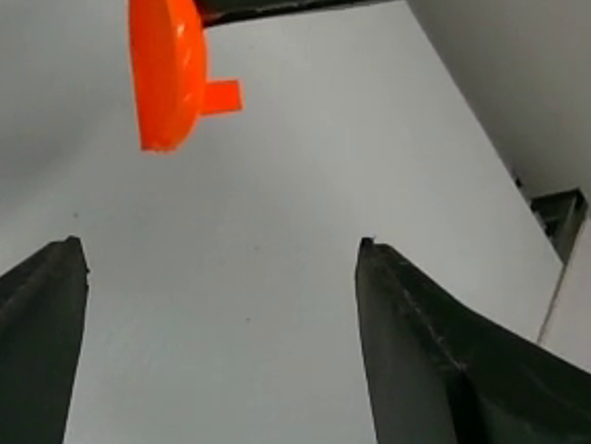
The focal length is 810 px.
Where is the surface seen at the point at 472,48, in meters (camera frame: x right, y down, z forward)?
(0.158, -0.156, 0.723)

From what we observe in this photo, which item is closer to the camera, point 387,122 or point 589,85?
point 387,122

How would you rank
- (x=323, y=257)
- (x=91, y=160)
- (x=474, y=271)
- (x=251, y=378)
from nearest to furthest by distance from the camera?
(x=91, y=160)
(x=251, y=378)
(x=323, y=257)
(x=474, y=271)

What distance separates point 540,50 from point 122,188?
437 millimetres

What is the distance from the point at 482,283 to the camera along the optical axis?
63.1 cm

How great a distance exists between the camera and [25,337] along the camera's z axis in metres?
0.111

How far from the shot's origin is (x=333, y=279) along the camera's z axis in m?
0.508

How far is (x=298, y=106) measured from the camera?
516 mm

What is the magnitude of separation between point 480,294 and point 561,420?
0.573m

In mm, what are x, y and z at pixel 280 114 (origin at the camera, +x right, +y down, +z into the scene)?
(-10, -67, 501)

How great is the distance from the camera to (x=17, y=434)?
0.108 m

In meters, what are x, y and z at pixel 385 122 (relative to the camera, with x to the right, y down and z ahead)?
(0.064, -0.072, 0.583)

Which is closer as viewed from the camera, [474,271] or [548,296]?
[474,271]

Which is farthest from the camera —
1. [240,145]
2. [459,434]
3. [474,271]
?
[474,271]

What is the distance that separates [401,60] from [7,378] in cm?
54.7

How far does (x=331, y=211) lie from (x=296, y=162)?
41 mm

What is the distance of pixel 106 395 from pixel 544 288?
443 mm

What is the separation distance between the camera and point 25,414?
11.2 cm

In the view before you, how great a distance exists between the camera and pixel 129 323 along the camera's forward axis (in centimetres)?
39.2

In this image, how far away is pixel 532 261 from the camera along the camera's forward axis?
697 millimetres

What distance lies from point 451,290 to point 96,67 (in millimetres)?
317

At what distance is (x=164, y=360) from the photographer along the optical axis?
402 millimetres

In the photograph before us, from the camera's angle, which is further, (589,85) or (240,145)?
(589,85)
